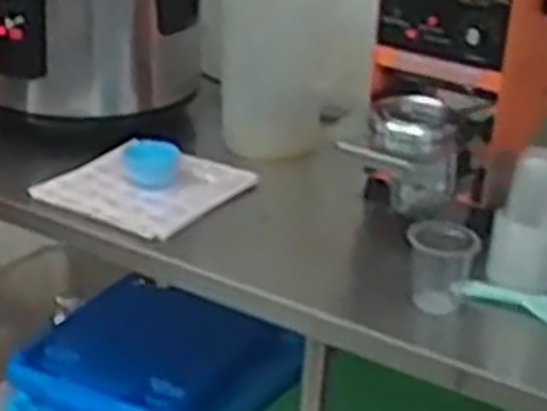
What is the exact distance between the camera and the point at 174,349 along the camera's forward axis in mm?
1903

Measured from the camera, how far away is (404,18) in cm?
157.3

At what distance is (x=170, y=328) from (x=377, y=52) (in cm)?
64.6

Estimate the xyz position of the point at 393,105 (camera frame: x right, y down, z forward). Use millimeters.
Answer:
(176, -147, 1585)

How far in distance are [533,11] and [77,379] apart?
0.988m

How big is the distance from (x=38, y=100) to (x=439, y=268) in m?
0.875

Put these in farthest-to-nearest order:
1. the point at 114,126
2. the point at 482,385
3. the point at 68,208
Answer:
the point at 114,126, the point at 68,208, the point at 482,385

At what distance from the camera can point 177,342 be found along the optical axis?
1902mm

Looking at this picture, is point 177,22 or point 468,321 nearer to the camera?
point 468,321

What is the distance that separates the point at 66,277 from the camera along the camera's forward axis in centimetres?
242.9

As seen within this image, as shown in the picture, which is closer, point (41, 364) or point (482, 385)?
point (482, 385)

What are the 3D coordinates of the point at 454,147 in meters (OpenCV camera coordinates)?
(0.263, -0.084, 1.581)

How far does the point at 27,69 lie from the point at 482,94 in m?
0.754

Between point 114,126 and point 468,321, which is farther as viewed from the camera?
point 114,126

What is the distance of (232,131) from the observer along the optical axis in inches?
78.20

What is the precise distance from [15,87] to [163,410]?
2.001 feet

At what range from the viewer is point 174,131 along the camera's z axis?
207.9cm

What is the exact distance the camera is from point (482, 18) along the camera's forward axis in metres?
1.470

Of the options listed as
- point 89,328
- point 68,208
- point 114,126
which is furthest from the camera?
point 89,328

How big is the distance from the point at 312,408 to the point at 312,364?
77 mm

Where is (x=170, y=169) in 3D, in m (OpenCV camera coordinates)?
(-0.163, -0.057, 1.706)

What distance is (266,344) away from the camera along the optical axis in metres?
1.860

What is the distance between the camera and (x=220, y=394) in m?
1.851
